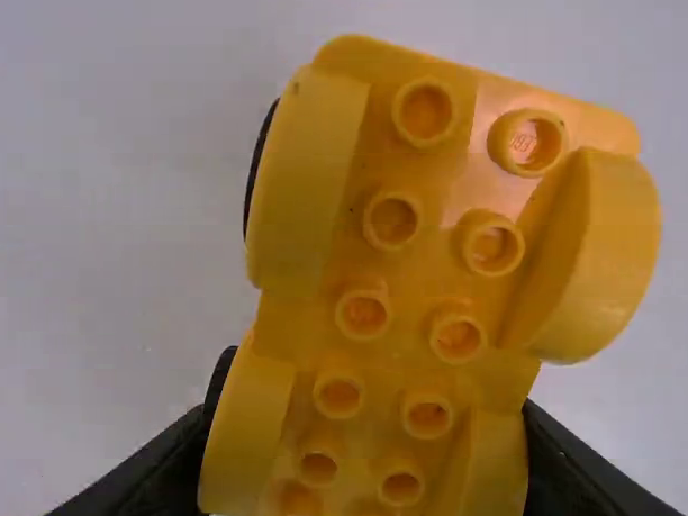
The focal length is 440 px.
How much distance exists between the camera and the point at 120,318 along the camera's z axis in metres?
0.17

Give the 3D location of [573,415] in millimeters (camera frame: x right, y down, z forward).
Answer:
(97, 66, 179)

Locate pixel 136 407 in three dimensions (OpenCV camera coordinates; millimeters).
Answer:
(-85, 61, 181)

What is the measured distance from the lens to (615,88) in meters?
0.15

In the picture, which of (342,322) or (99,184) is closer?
(342,322)

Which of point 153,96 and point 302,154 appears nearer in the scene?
point 302,154

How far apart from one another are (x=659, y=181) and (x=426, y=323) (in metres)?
0.14

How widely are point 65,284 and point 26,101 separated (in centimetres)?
6.5

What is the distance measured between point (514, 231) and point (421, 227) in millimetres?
14

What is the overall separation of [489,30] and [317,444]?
138mm

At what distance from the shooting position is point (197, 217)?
161 millimetres

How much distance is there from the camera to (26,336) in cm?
17.4

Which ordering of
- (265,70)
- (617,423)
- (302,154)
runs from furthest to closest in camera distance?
1. (617,423)
2. (265,70)
3. (302,154)

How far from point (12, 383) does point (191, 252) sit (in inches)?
3.73

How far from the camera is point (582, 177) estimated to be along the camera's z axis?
0.200 ft

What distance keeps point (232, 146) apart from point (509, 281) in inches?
4.58

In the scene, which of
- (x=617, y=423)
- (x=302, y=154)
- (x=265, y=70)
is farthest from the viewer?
(x=617, y=423)

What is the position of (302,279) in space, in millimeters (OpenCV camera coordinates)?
(-6, 3, 66)

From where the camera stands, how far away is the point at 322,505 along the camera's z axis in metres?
0.08

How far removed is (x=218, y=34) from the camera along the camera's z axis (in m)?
0.15

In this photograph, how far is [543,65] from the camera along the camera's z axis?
0.480ft

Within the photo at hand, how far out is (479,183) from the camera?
6.5 cm

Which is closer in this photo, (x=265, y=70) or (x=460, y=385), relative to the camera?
(x=460, y=385)
